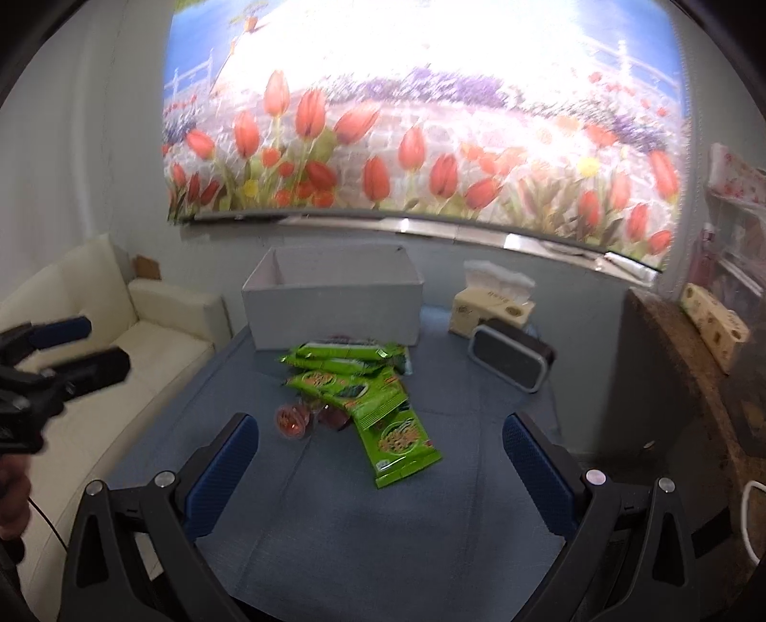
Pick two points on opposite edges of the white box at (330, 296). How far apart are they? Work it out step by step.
Physical span ~ 28.3 cm
Endpoints: (243, 299), (422, 293)
Apparent span = sqrt((422 - 243)**2 + (299 - 293)**2) = 179 px
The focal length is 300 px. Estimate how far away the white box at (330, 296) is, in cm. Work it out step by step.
Distance from the camera = focal length * physical span / apparent span = 300 * 28.3 / 179 = 47.4 cm
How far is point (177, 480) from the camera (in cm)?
6.2
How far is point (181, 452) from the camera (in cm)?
30.5
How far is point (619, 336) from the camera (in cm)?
60.1
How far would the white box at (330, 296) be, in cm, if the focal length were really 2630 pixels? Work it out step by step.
Distance from the camera = focal length * physical span / apparent span = 2630 * 28.3 / 179 = 415.8 cm
